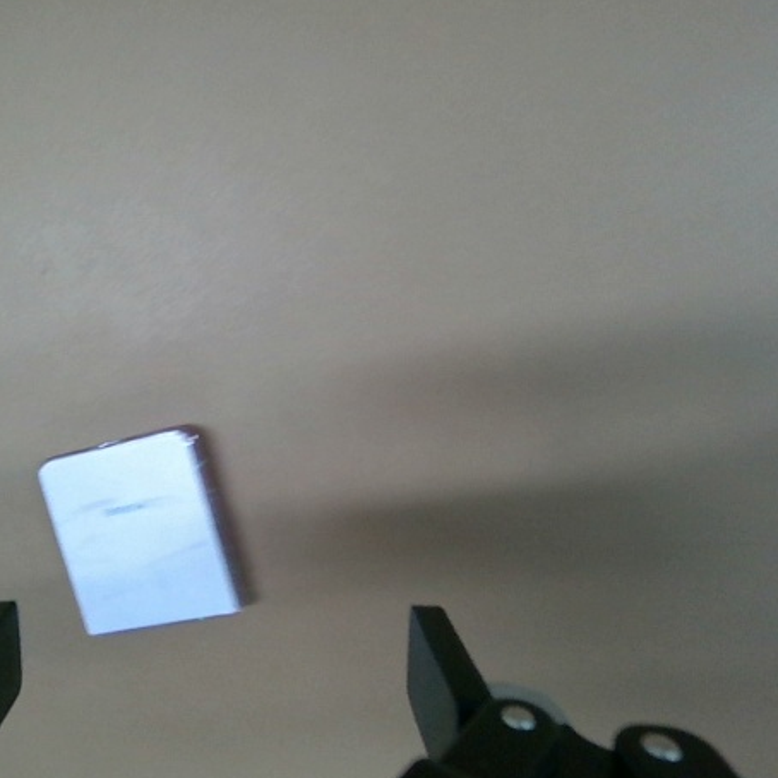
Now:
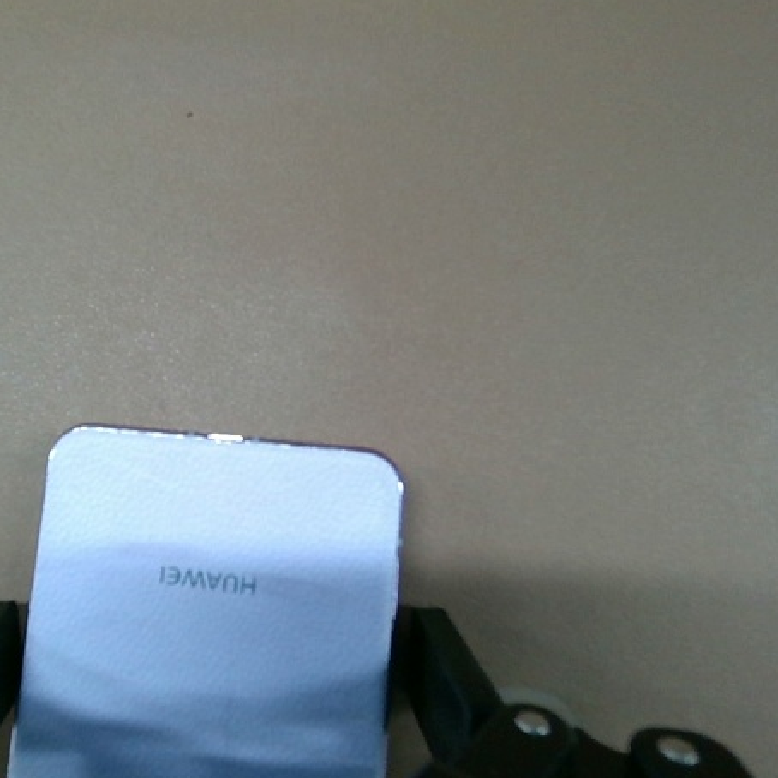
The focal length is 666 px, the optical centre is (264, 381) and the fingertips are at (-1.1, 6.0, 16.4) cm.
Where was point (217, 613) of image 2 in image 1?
[134, 521]
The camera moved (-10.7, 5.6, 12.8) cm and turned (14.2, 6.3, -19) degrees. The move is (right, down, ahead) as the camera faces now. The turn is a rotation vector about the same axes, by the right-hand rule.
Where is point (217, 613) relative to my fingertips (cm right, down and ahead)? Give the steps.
Same point in image 1: (134, 521)
Lens distortion: small
Without the rotation = (134, 521) rotated by (-14.2, -6.3, 19) degrees = (-30, 641)
Disparity in x = -30 - 217 = -247 px
Pixels from centre = -30 - 264 = -294 px
Depth = (focal length * move right - pixels from centre * move ahead) / disparity = (666 * (-10.7) - (-294) * 12.8) / (-247) = (-7126.2 - (-3763.2)) / (-247) = -3363 / (-247) = 13.6 cm
Right of the camera = (x - centre x) * depth / focal length = (217 - 264) * 13.6 / 666 = -1.0 cm
Down from the camera = (y - centre y) * depth / focal length = (613 - 381) * 13.6 / 666 = 4.7 cm
Offset = (right, down, depth) - fingertips = (-1.0, 4.7, 13.6) - (-1.1, 6.0, 16.4) = (0.1, -1.3, -2.8) cm
Would closing now pinch that exact spot? maybe
